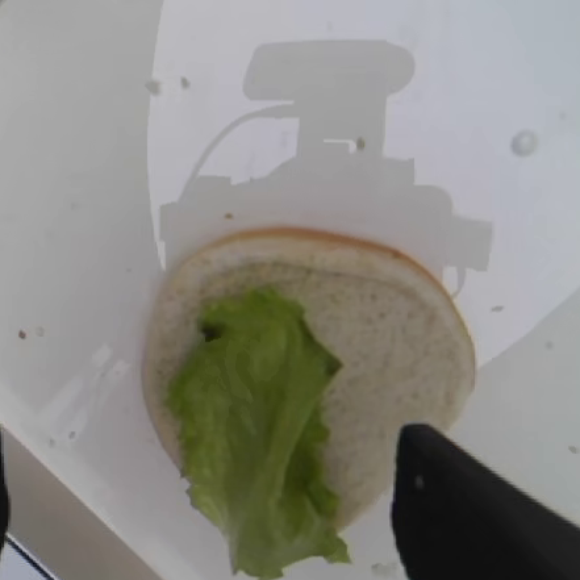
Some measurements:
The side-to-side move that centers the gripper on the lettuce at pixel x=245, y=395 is 1.2 cm to the right.
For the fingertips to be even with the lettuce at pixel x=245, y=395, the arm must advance 4.6 cm.
